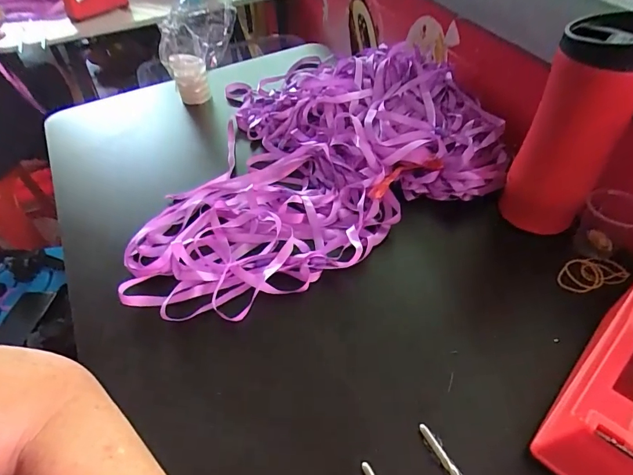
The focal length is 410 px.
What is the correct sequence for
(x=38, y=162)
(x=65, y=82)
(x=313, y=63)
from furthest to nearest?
(x=38, y=162) → (x=65, y=82) → (x=313, y=63)

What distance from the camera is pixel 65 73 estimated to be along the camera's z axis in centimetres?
121.0

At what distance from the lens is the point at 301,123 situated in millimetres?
540

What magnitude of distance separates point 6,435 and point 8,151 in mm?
1236

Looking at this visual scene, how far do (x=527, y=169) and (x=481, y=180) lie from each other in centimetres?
5.7

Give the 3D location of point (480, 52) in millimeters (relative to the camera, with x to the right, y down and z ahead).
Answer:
(218, -247, 548)

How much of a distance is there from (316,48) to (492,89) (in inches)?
14.09

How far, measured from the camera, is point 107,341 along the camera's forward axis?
371mm

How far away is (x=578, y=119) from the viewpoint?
0.345m

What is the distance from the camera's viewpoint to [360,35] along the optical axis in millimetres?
946

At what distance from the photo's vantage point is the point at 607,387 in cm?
26.5

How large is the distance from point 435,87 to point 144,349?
47.5cm

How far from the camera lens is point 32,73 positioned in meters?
1.132

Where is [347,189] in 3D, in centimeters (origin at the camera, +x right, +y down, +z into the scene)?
(3.4, -5.4, 45.8)

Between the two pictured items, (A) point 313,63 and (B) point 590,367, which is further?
(A) point 313,63

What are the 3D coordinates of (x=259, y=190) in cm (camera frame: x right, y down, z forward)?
(-6.7, -5.5, 47.2)

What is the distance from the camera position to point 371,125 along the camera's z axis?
48.1cm

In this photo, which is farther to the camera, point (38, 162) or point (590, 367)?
point (38, 162)

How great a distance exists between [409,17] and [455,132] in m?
0.403

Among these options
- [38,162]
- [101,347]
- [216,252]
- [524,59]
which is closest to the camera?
[101,347]

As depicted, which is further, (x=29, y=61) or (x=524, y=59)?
(x=29, y=61)

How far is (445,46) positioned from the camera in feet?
2.091

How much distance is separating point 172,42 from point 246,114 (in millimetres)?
143
